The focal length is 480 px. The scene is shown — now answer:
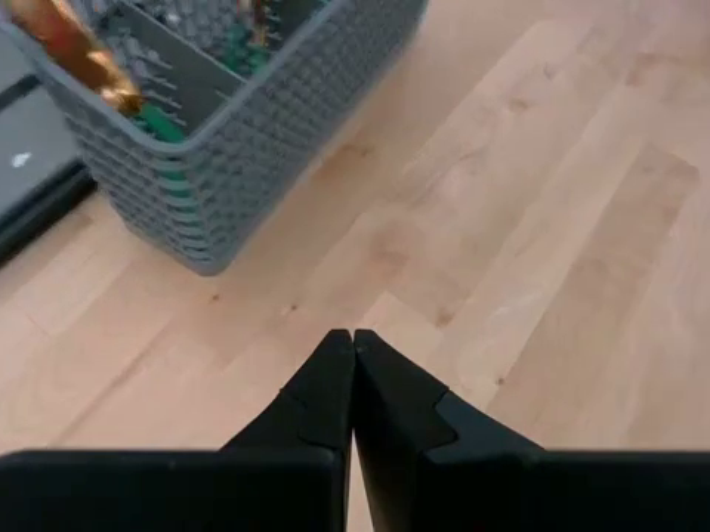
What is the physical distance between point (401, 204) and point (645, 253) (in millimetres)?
182

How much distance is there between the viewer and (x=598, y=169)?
401 mm

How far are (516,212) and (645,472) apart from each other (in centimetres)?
35.5

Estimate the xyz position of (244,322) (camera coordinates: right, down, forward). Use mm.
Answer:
(-72, 37, 305)

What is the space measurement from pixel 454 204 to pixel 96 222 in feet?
0.86

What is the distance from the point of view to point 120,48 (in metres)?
0.25

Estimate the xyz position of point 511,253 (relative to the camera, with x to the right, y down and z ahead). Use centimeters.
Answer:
(11.0, -0.9, 35.4)

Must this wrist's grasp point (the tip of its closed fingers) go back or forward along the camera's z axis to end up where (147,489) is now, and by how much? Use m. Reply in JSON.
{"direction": "back", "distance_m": 0.077}

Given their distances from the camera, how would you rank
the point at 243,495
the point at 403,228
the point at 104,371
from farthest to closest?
the point at 403,228 > the point at 104,371 > the point at 243,495

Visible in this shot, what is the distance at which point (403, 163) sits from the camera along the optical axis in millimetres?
380

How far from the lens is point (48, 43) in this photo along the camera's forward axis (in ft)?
0.65

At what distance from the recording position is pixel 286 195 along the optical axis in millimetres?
353

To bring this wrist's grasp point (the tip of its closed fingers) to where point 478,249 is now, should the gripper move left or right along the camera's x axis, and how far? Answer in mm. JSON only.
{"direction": "right", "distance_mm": 87}

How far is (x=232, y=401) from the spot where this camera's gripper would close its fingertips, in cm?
19.7

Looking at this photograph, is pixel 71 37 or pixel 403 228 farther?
pixel 403 228

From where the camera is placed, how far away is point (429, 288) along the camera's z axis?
333 millimetres

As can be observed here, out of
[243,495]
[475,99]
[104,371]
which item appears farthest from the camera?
[475,99]

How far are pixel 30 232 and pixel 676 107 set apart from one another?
0.54 metres

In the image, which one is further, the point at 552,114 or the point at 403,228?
the point at 552,114

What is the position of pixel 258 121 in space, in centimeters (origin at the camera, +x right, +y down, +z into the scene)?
(-5.0, -7.4, 24.5)

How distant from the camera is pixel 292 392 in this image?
0.238 feet

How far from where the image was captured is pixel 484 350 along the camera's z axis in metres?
0.32

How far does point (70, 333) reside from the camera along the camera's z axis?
28.7cm

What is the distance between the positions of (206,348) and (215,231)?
0.08 meters

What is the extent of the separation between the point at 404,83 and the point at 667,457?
42.1 centimetres

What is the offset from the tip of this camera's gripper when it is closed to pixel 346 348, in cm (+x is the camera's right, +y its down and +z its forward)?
(-0.2, -0.4, -1.8)
